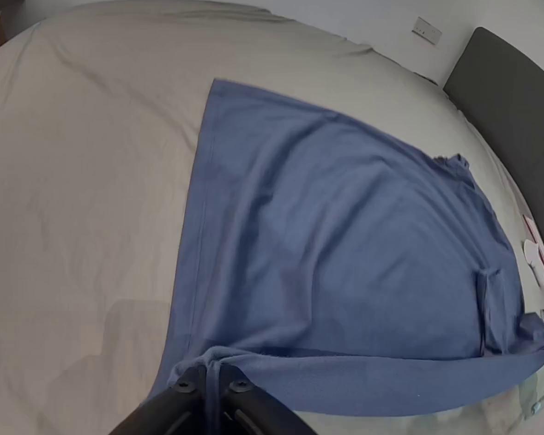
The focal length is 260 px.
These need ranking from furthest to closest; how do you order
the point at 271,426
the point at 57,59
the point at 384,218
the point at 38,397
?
the point at 57,59 → the point at 384,218 → the point at 38,397 → the point at 271,426

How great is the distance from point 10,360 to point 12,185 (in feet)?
0.656

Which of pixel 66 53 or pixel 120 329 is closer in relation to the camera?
pixel 120 329

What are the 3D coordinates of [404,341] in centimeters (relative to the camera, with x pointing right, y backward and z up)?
(14.9, -24.2, -12.3)

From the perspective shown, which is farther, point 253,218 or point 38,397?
point 253,218

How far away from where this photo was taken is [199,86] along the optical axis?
0.399 metres

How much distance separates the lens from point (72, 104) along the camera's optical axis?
299 mm

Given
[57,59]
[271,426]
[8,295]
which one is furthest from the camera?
[57,59]

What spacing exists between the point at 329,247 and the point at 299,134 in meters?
0.190

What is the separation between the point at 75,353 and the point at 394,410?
0.916 feet

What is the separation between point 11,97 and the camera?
0.279 m

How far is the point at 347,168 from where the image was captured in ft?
1.225

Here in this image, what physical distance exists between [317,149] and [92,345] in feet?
1.181

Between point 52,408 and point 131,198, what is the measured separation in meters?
0.205

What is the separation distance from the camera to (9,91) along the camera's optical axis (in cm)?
28.9

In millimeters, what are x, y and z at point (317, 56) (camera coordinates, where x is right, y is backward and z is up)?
(158, -701, 476)

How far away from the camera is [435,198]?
1.410 ft

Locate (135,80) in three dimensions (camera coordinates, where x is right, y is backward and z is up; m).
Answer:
(-0.214, -0.370, 0.243)

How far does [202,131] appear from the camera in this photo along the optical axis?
0.323 meters

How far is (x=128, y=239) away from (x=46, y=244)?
81 millimetres

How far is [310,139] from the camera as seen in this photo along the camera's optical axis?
387 mm

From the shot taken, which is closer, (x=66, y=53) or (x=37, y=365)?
(x=37, y=365)

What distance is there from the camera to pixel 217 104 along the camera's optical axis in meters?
0.375
